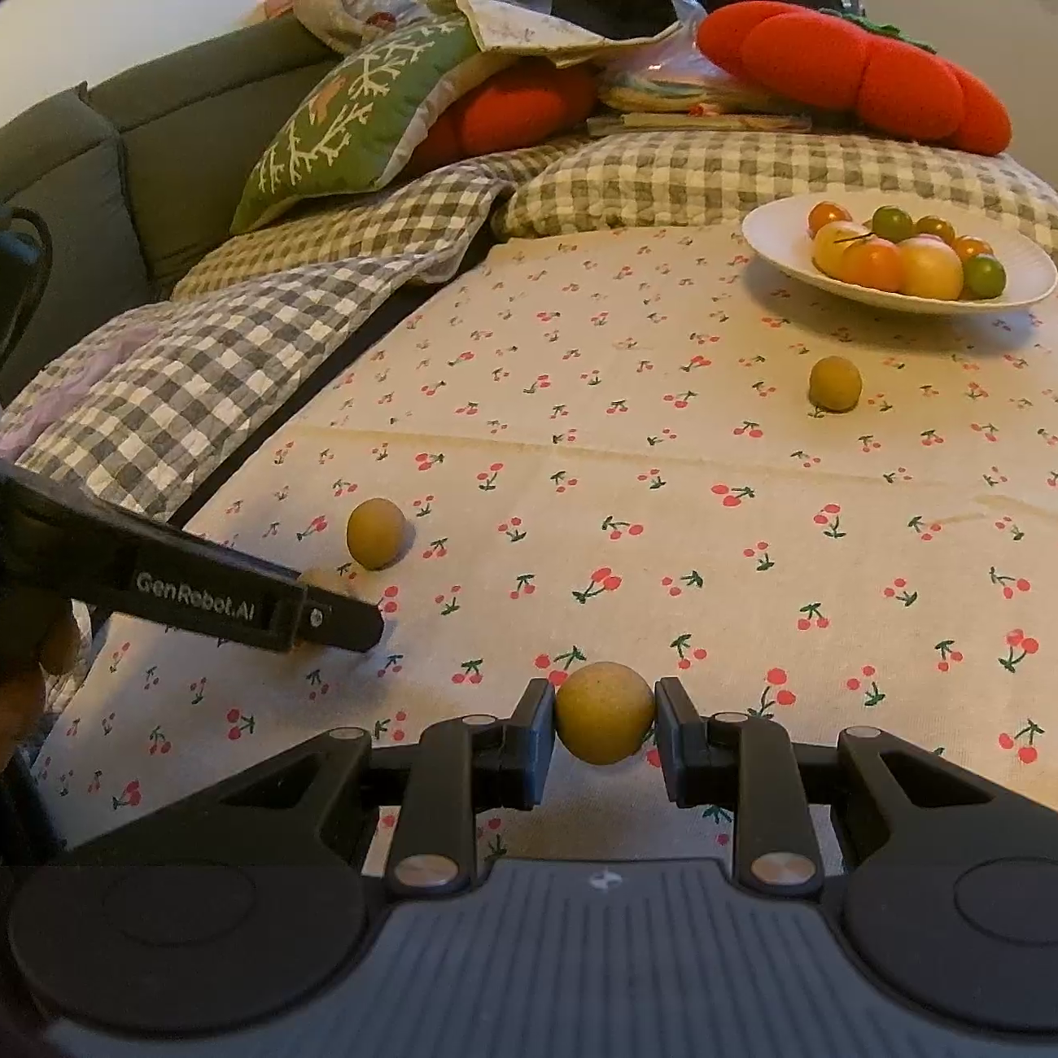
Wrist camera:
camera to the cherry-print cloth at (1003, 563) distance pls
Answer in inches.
7.6 in
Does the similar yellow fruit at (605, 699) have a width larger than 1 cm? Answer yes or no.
yes
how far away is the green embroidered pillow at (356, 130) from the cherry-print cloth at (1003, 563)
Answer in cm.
65.8 cm
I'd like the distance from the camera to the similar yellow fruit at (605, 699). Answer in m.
0.132 m
